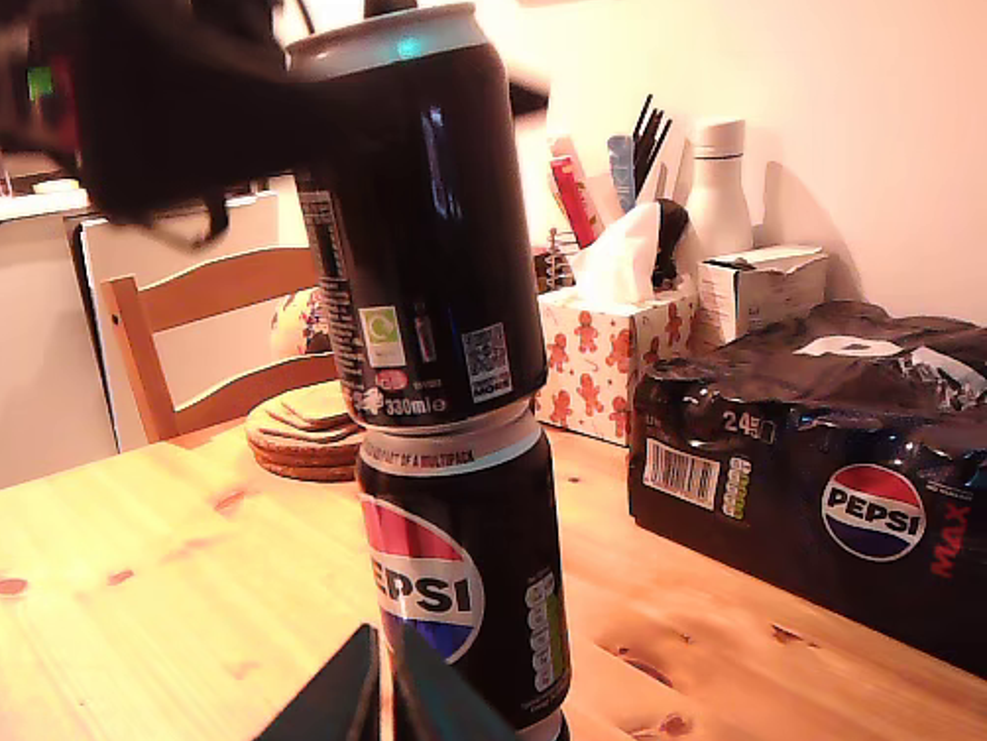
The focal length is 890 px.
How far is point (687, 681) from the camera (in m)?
0.504
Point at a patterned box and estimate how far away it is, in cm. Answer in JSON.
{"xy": [600, 346], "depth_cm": 78.9}
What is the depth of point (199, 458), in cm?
88.6
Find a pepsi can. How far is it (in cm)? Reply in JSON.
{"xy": [461, 517], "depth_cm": 27.0}
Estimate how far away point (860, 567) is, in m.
0.524
